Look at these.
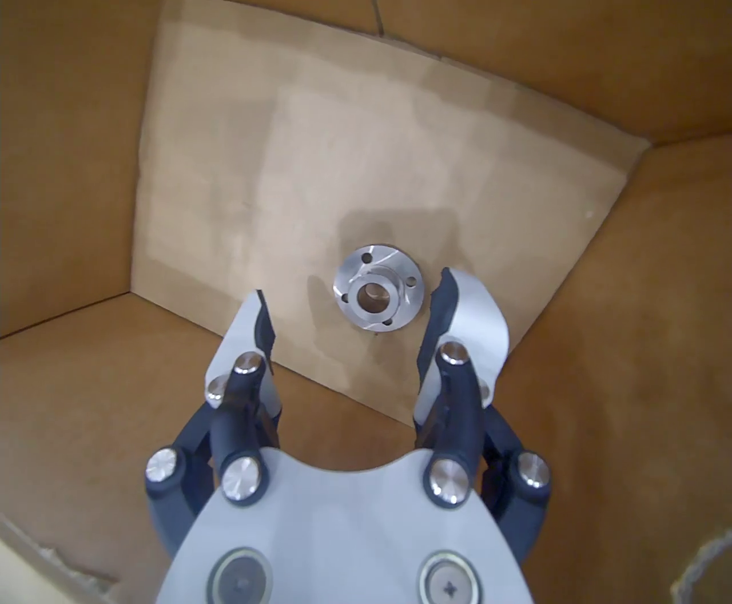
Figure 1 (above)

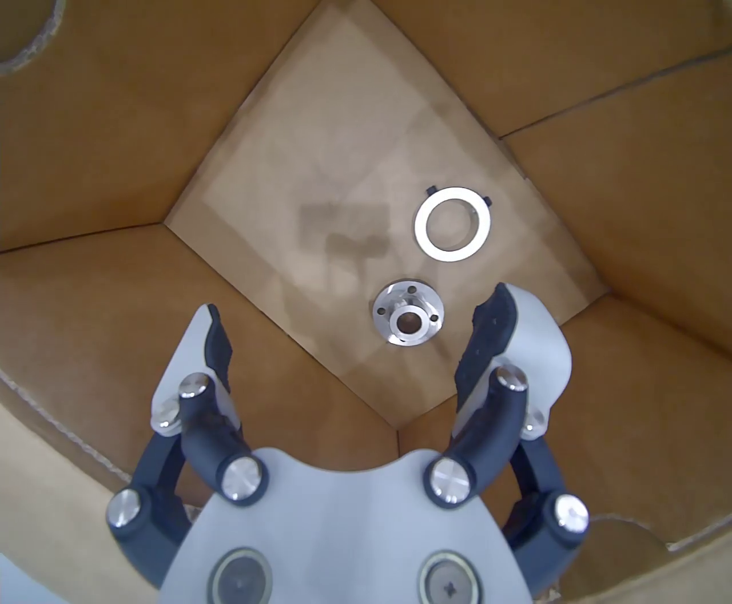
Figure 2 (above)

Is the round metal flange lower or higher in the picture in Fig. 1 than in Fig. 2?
lower
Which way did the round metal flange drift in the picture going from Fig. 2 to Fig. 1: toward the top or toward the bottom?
toward the bottom
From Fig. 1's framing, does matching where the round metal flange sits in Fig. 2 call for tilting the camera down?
yes
